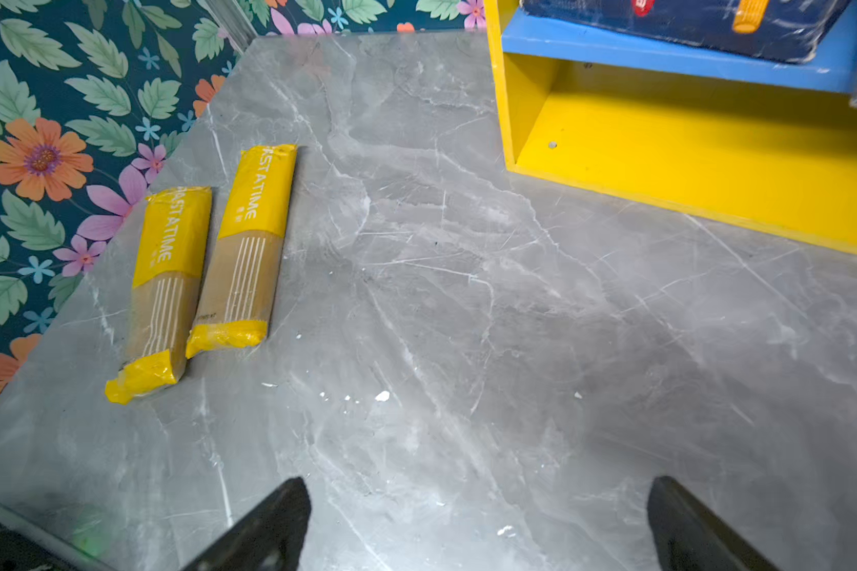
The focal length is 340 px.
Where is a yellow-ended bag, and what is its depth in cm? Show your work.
Position in the image: (179, 208)
Opposite edges: (141, 394), (188, 187)
Span in the image = sqrt((188 - 141)**2 + (394 - 187)**2) = 212 px
Real span ~ 25.7 cm
Depth = focal length * real span / span in the image = 340 * 25.7 / 212 = 41.2 cm
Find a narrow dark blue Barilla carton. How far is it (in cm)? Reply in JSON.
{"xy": [777, 31], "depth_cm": 19.2}
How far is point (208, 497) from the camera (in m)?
0.315
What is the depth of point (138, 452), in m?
0.347
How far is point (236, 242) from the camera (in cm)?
39.5
